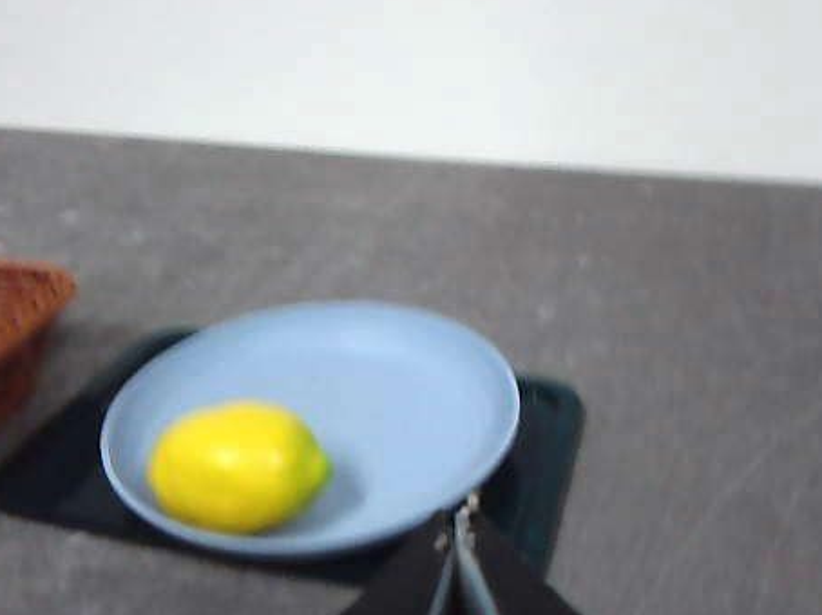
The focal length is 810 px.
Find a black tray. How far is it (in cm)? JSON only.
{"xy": [551, 442], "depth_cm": 41.4}
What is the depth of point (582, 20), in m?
0.701
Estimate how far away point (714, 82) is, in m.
0.702
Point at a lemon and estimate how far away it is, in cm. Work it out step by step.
Pixel: (238, 469)
Opposite edges: (150, 489), (321, 451)
Apparent size = sqrt((321 - 150)**2 + (489 - 451)**2) = 175 px
Physical size ~ 7.4 cm
Depth = focal length * physical size / apparent size = 810 * 7.4 / 175 = 34.3 cm
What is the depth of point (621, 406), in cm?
45.0
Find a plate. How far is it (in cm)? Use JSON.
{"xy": [408, 397], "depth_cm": 43.7}
